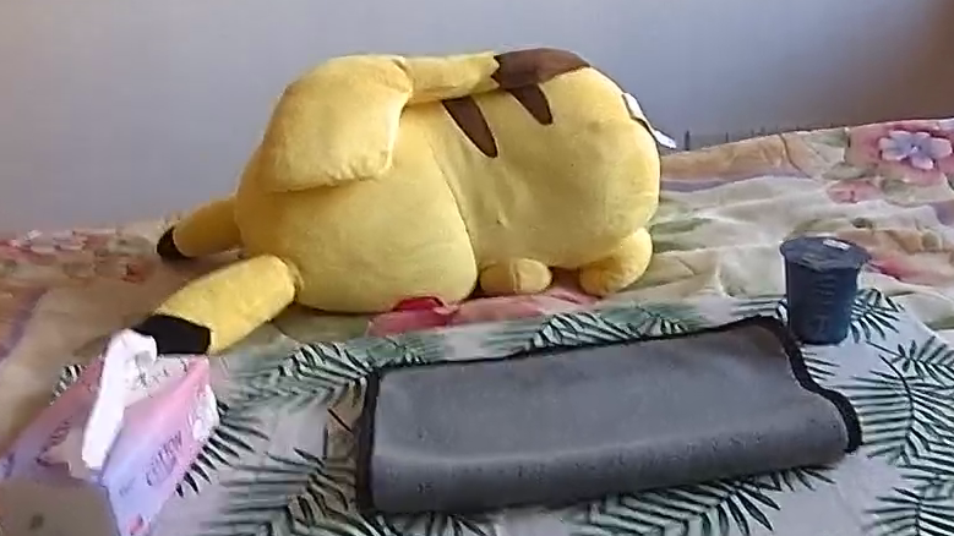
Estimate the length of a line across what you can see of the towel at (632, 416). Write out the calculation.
Real size ~ 28.4 cm
Edges: (358, 454), (828, 390)
Apparent size = sqrt((828 - 358)**2 + (454 - 390)**2) = 474 px
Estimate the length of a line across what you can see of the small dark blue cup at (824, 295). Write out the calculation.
Real size ~ 7.9 cm
Edges: (824, 236), (824, 345)
Apparent size = 345 - 236 = 109 px
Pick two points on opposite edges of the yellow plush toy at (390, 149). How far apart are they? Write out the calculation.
Real size ~ 21.3 cm
Edges: (377, 54), (412, 301)
Apparent size = sqrt((412 - 377)**2 + (301 - 54)**2) = 249 px
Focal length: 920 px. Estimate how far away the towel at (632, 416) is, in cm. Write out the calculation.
Depth = focal length * real size / apparent size = 920 * 28.4 / 474 = 55.1 cm
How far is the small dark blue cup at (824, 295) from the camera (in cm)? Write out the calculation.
Depth = focal length * real size / apparent size = 920 * 7.9 / 109 = 66.7 cm
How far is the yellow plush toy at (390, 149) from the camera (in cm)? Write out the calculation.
Depth = focal length * real size / apparent size = 920 * 21.3 / 249 = 78.7 cm
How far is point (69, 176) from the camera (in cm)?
165.5
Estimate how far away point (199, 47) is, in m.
1.59
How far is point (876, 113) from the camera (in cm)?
178.2
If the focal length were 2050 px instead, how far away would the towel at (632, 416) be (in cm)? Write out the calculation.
Depth = focal length * real size / apparent size = 2050 * 28.4 / 474 = 122.8 cm
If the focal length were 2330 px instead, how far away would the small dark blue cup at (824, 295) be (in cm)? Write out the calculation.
Depth = focal length * real size / apparent size = 2330 * 7.9 / 109 = 168.9 cm
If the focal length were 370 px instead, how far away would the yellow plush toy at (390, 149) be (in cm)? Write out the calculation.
Depth = focal length * real size / apparent size = 370 * 21.3 / 249 = 31.7 cm
